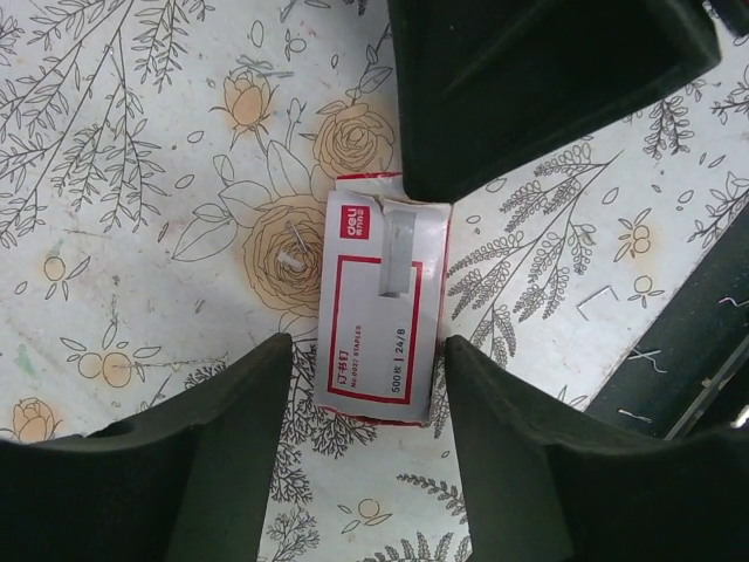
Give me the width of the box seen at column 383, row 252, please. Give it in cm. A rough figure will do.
4 cm
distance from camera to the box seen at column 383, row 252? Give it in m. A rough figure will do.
0.13 m
